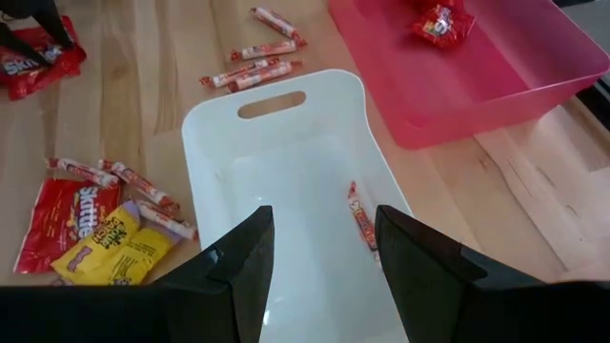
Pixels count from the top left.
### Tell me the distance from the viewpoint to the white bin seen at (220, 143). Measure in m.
0.264

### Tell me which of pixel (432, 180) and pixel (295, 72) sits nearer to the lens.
pixel (432, 180)

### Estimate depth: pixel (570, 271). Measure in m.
0.246

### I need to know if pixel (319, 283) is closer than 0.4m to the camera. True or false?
true

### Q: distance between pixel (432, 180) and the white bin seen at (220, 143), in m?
0.193

